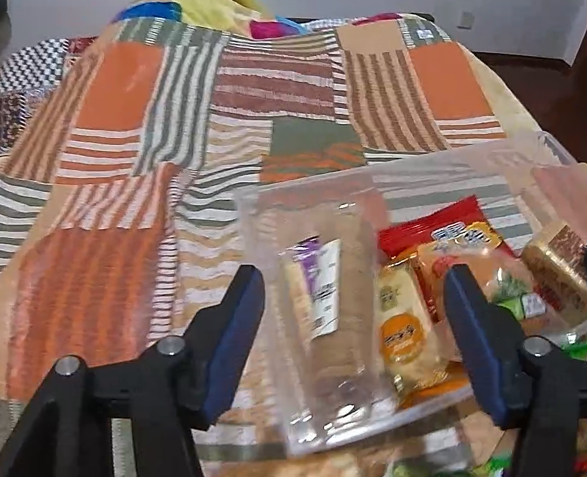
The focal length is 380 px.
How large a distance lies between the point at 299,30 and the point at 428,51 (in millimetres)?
281

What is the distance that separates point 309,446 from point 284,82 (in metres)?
0.49

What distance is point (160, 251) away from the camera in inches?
12.44

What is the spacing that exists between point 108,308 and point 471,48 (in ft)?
6.50

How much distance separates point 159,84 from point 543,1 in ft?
6.61

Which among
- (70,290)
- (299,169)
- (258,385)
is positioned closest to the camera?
(258,385)

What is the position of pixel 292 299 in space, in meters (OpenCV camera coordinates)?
(-0.001, 0.040, 0.246)

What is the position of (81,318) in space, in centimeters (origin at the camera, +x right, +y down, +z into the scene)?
(-17.6, 7.1, 27.2)

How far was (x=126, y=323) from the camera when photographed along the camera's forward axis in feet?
0.89

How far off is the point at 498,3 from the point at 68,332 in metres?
2.03

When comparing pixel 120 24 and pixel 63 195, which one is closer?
pixel 63 195

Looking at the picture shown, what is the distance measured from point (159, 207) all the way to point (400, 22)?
0.55 metres

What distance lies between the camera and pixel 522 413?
0.06 metres

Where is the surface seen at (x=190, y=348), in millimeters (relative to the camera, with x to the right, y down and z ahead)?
(-25, 27, 86)

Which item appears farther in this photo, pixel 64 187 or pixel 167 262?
pixel 64 187

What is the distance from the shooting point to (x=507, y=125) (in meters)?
0.47

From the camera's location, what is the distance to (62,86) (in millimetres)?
509

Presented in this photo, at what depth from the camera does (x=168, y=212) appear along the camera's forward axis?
344mm

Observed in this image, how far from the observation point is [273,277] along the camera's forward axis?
0.882ft

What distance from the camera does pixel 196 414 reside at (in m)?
0.07

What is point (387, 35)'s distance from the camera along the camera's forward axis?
594 mm

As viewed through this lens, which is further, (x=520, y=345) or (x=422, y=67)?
(x=422, y=67)

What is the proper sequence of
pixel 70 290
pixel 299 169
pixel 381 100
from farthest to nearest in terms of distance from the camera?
pixel 381 100 → pixel 299 169 → pixel 70 290
